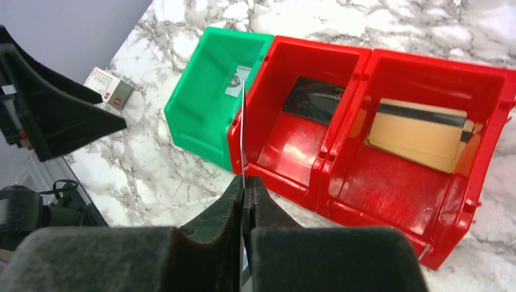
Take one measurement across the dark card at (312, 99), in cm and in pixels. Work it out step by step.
Actual size ~ 5.5 cm
Opposite edges: (307, 118), (319, 81)
Apparent size = sqrt((319 - 307)**2 + (118 - 81)**2) = 39 px
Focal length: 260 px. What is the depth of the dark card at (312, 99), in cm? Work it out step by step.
Depth = focal length * actual size / apparent size = 260 * 5.5 / 39 = 36.7 cm
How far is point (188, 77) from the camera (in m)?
0.378
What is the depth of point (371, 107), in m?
0.293
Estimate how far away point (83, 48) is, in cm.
60.1
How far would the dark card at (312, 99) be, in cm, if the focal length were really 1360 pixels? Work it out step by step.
Depth = focal length * actual size / apparent size = 1360 * 5.5 / 39 = 191.8 cm
